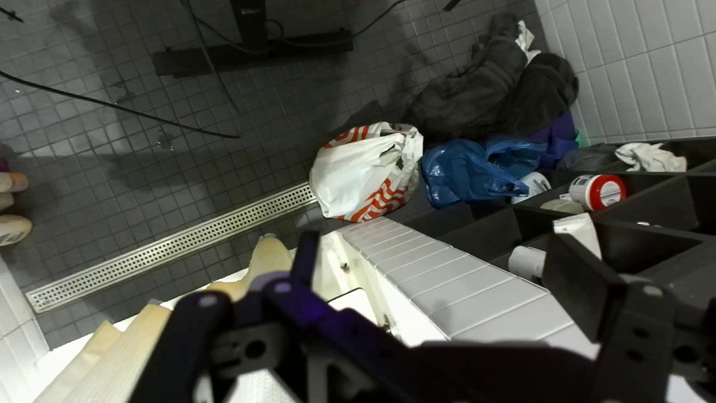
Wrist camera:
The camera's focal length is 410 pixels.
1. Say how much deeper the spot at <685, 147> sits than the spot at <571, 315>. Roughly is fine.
about 0.9 m
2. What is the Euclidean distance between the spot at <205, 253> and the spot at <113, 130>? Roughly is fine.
about 0.5 m
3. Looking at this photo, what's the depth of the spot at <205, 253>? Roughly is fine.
about 1.4 m
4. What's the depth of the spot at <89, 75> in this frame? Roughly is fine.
about 1.3 m
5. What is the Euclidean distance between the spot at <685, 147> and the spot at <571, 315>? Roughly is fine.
about 1.2 m
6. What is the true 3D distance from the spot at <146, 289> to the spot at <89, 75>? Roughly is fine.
about 0.7 m
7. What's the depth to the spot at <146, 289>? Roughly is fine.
about 1.3 m
